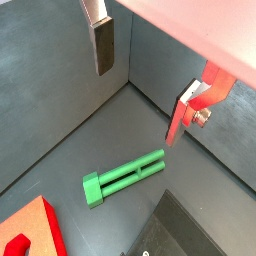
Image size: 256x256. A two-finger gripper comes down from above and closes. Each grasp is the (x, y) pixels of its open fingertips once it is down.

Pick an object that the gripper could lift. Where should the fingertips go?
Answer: [[114, 161], [127, 202]]

